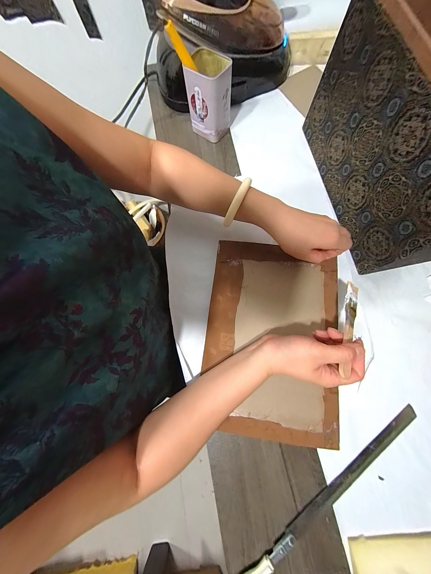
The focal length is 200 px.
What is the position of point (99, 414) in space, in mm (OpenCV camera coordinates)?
(-107, 118, 180)

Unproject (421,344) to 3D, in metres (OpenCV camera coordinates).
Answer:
(0.350, 0.098, 0.333)

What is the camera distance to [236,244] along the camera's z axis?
0.36 metres

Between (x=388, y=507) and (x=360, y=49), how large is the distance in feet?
2.12

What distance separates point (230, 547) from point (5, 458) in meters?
0.33

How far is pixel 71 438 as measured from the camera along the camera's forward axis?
0.513 feet

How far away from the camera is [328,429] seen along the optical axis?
0.29 metres

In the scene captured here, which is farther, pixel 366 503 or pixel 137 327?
pixel 366 503

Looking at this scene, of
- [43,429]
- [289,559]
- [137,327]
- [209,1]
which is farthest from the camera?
[209,1]

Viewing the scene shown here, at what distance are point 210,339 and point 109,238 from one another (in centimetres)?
21.6

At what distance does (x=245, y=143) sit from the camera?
447 millimetres

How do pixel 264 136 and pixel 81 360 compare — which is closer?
pixel 81 360

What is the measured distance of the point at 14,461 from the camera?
128mm

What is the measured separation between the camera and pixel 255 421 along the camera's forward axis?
0.29 m

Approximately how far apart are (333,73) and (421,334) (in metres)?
0.46

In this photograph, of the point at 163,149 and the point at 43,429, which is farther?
the point at 163,149

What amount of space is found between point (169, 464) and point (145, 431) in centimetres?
4.8

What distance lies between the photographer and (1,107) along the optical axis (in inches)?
5.82

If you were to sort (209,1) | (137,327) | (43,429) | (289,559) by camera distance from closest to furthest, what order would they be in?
(43,429) < (137,327) < (289,559) < (209,1)

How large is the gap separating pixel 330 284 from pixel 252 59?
1.558ft

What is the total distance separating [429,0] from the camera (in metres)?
0.28

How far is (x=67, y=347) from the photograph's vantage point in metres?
0.16

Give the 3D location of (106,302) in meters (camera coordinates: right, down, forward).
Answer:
(-0.112, 0.016, 0.200)
